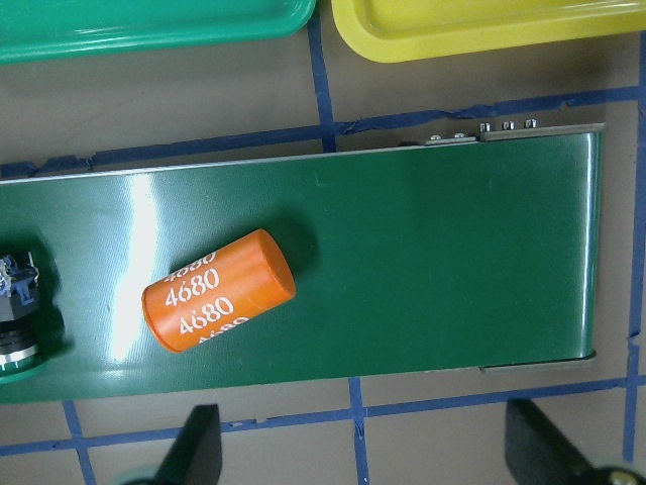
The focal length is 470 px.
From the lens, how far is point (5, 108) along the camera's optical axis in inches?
13.39

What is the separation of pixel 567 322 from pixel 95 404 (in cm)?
37.8

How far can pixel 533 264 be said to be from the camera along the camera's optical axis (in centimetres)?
29.9

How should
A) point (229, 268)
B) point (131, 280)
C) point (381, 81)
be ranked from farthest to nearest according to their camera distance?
point (381, 81) > point (131, 280) > point (229, 268)

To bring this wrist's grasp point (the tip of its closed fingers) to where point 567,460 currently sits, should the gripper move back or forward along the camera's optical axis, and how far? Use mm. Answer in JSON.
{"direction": "back", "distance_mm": 50}

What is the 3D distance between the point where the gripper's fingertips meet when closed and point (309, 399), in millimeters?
254

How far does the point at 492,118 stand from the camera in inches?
13.60

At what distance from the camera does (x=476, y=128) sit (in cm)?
34.8

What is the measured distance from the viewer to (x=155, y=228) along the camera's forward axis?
0.29 m

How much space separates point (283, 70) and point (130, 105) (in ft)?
0.37

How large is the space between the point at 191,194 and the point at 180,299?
64 mm

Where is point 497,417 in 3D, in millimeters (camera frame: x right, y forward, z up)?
(150, 408, -152)

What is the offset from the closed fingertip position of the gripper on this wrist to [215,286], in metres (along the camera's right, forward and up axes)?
(-0.075, 0.113, 0.032)

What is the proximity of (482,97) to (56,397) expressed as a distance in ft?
1.20

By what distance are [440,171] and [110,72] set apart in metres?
0.24

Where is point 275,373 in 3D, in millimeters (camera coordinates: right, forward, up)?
(-34, 315, -88)

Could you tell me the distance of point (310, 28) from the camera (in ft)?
1.08

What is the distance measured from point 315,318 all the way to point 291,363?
3.5 cm

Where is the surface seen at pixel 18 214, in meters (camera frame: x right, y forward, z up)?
(-0.189, 0.289, 0.017)

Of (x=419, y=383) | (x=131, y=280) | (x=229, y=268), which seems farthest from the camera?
(x=419, y=383)

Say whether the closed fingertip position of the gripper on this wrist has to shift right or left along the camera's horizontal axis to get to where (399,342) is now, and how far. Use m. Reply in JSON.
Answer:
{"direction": "right", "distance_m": 0.037}

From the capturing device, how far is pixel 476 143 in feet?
0.92

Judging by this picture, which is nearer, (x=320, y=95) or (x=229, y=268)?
(x=229, y=268)

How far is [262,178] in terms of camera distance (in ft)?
0.93

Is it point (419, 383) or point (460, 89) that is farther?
point (419, 383)

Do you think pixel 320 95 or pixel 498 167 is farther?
pixel 320 95

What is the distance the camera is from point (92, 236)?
29.3cm
